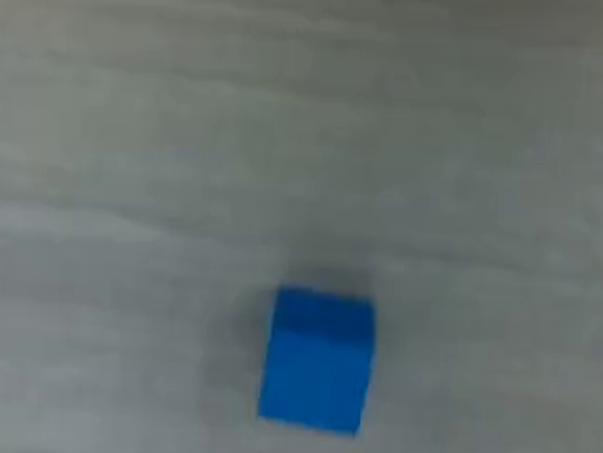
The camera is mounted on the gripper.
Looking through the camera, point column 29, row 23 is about 27.9 cm away.
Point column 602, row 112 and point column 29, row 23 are 14.0 cm apart.
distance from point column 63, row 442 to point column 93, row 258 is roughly 5.7 cm
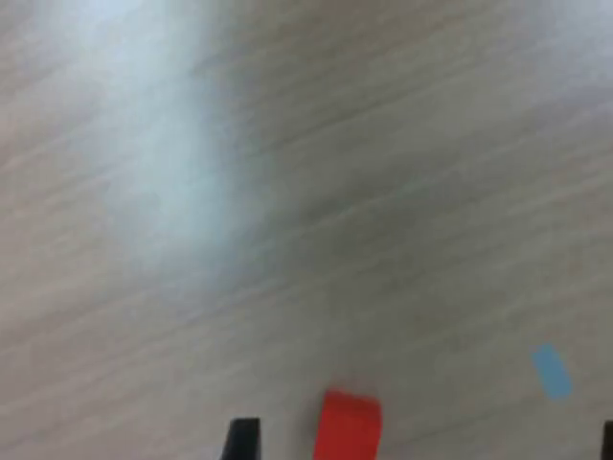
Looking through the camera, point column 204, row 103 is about 27.0 cm away.
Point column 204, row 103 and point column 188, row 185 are 3.8 cm apart.
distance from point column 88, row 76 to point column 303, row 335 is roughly 15.7 cm
